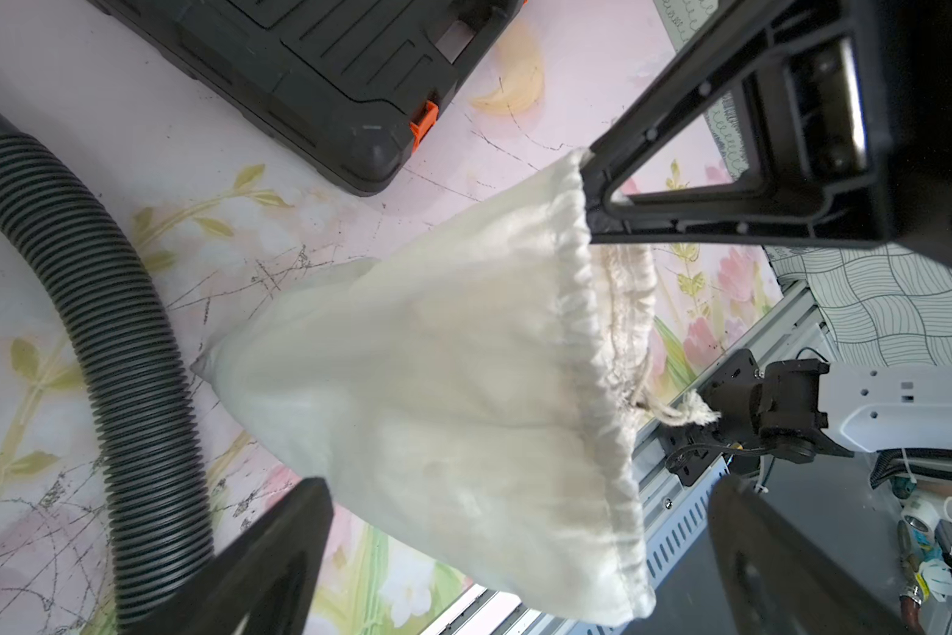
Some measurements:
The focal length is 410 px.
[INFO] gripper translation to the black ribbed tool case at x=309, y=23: left 6 inches, up 4 inches, forward 11 inches
